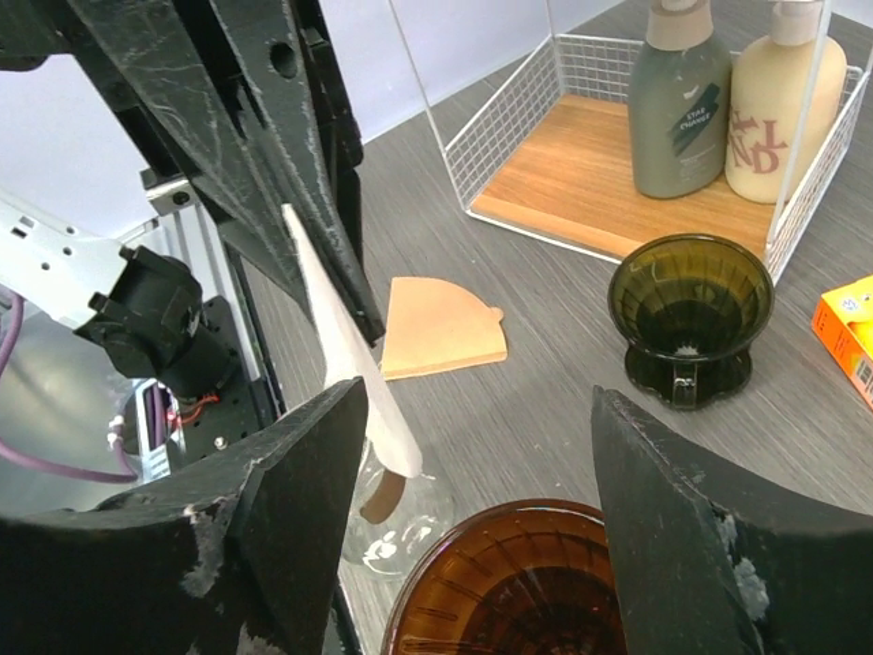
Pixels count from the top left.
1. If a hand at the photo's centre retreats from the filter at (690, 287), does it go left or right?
Left
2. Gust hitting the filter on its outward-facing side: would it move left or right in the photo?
Left
